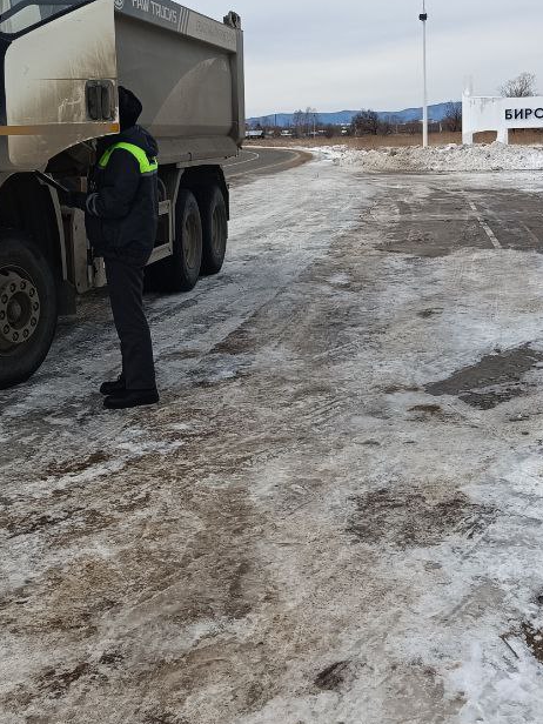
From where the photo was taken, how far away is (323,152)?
50783mm

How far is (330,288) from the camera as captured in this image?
921 cm

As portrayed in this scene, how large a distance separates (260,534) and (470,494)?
38.2 inches

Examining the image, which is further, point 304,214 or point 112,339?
point 304,214

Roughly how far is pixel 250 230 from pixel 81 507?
415 inches

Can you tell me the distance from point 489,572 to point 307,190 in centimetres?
1919

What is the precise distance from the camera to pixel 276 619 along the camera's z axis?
10.7 feet

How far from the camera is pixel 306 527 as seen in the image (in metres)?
3.93

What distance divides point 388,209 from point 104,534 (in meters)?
13.9

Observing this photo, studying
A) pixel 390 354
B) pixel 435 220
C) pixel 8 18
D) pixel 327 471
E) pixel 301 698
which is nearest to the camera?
pixel 301 698

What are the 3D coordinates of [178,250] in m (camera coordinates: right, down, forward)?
(-0.90, -1.09, 9.09)

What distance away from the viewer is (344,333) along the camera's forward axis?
733cm

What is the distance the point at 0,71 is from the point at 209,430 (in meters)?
2.37

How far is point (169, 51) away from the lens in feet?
26.3

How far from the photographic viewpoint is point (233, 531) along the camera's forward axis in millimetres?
3925

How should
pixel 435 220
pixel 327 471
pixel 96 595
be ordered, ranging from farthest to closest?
pixel 435 220 → pixel 327 471 → pixel 96 595

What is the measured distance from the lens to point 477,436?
4.92 meters

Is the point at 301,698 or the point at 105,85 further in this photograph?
the point at 105,85

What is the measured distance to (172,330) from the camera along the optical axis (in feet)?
25.3

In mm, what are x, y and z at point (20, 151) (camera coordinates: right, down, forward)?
(-1462, -1239, 5458)

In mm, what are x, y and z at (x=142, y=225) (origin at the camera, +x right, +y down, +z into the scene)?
(-756, -815, 5521)

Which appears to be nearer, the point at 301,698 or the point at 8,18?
the point at 301,698

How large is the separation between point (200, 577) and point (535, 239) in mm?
10256
